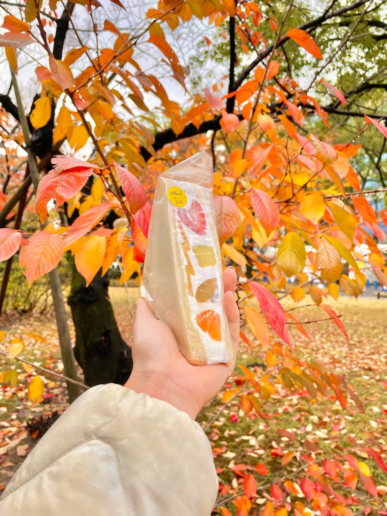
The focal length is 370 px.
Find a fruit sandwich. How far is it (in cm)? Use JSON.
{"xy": [188, 262], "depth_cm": 28.5}
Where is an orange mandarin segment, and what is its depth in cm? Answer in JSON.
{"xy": [210, 324], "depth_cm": 28.0}
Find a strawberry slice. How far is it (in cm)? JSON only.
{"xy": [194, 218], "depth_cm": 29.5}
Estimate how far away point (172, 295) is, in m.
0.278
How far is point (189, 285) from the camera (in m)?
0.281
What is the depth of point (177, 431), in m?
0.197
